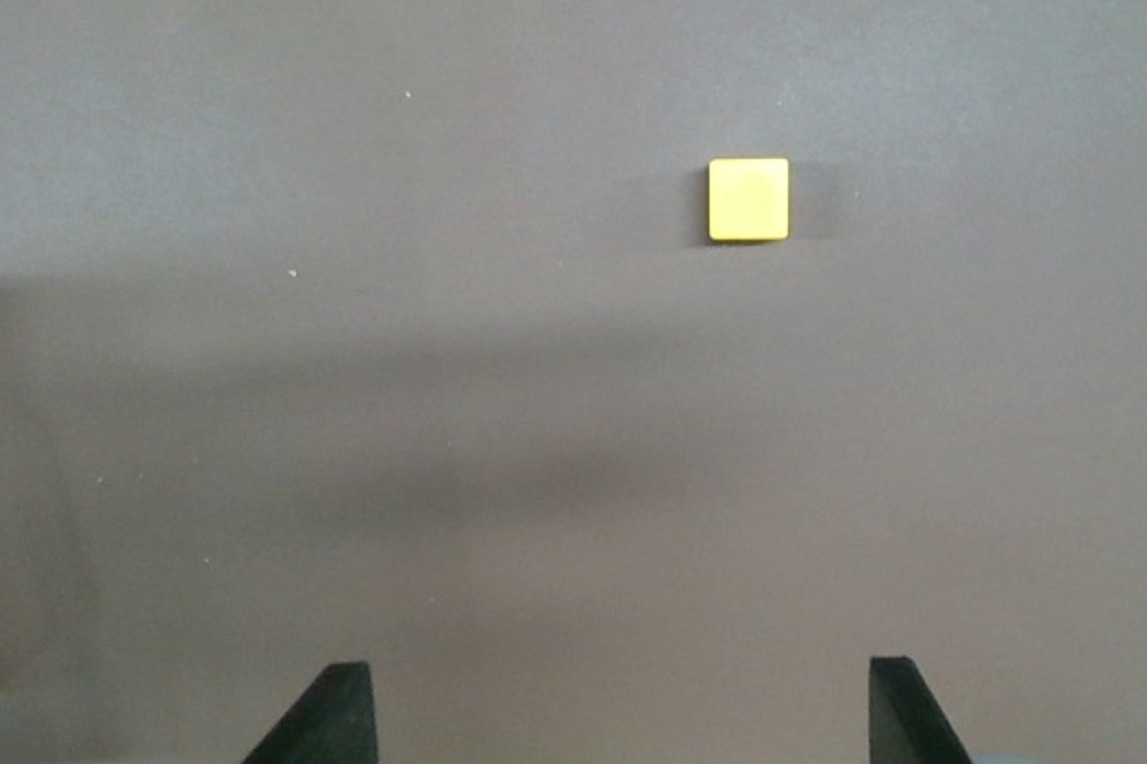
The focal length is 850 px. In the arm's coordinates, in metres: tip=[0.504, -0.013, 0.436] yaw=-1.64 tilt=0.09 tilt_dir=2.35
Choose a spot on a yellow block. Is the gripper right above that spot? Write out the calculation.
Yellow block: at (747, 183)
Where the gripper would land: (695, 335)
Offset right in the picture ≈ 0.037 m
Offset up in the picture ≈ 0.105 m
Picture right, in the arm's axes = (cos(yaw), sin(yaw)) = (cos(-1.64), sin(-1.64)) = (-0.069, -0.998)
Picture up, in the arm's axes = (-sin(yaw), cos(yaw)) = (0.998, -0.069)
Move = offset right × picture right + offset up × picture up = 0.037 × (-0.069, -0.998) + 0.105 × (0.998, -0.069) = (0.102, -0.044) m
New position = tip + move = (0.504, -0.013) + (0.102, -0.044) = (0.606, -0.057) m
Distance to move = √(0.102² + (-0.044)²) = 0.111 m
Lined up (within 0.02 m)? 0.111 ≥ 0.02, so no
